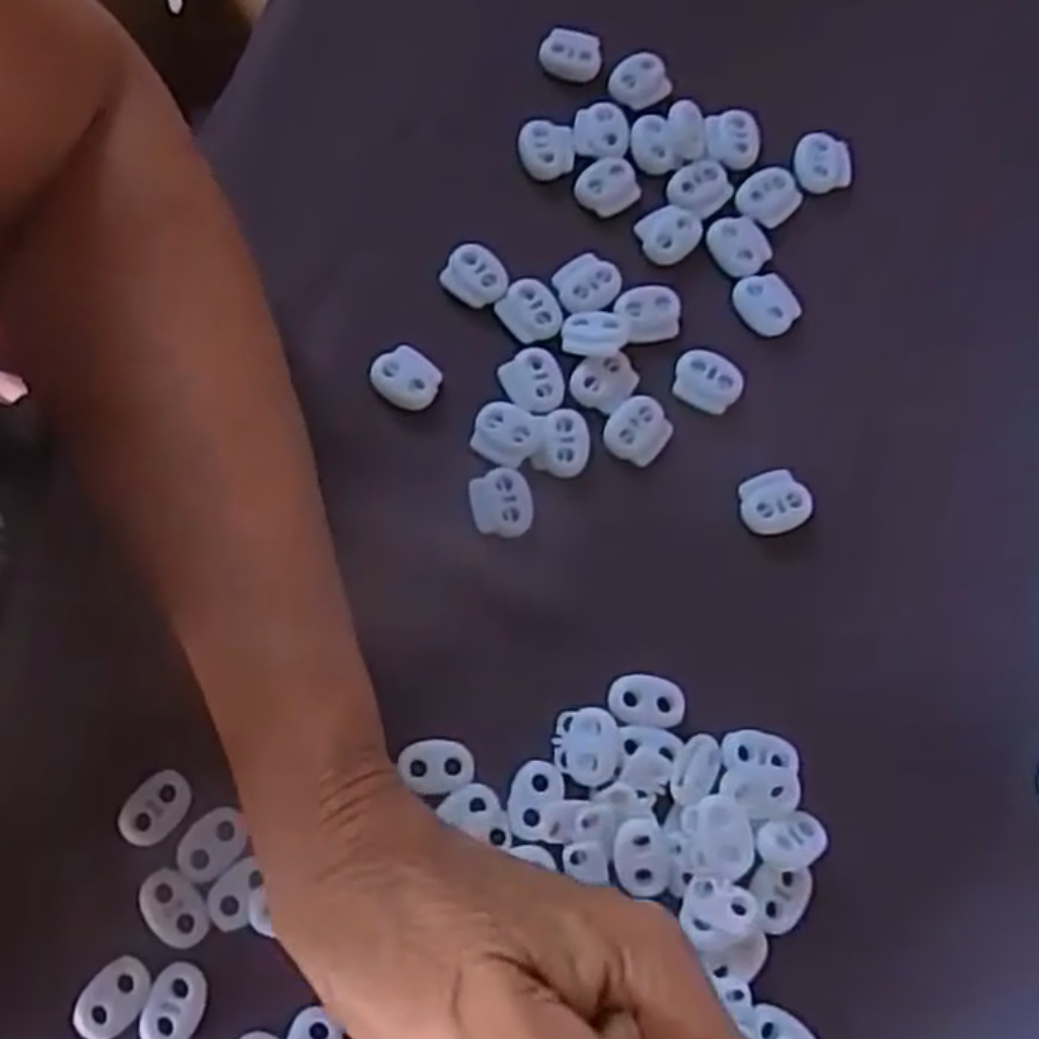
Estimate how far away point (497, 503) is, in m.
0.310
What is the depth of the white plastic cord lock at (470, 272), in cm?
33.5
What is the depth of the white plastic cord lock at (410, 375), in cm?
32.3
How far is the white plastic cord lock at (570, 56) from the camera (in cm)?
36.0
